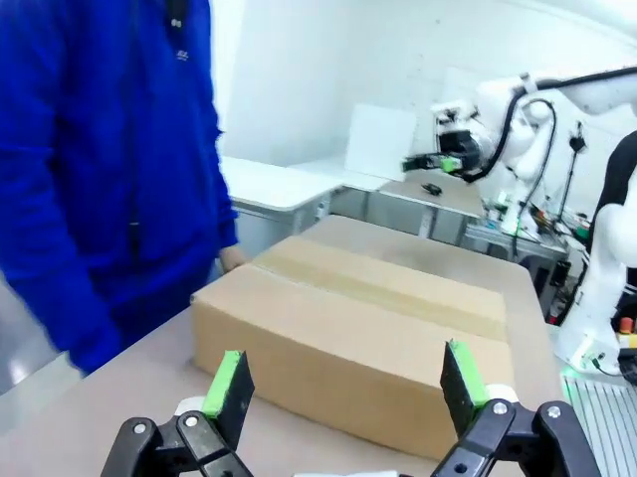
Question: What's the distance to the carton at 358,343 from the camera position, in centimetres? Return JSON.
Answer: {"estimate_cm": 34.7}

Question: What is the distance between the camera and point 582,291, in centimetres? Return JSON.
Answer: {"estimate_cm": 68.8}

Question: Less than 50 cm from the camera: is that where point 428,313 is? Return JSON.
Answer: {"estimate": true}

Question: Range to point 278,125, in centimetres? Return JSON.
Answer: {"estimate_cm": 231.6}

Question: farther from camera: point 600,156 or point 304,427? Return JSON.
Answer: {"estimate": "point 600,156"}

Question: distance from camera to point 53,338, in centimetres? Return JSON.
Answer: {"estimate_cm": 36.1}

Question: Point 327,21 is how far from the camera, in centimetres? Return JSON.
Answer: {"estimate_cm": 252.8}

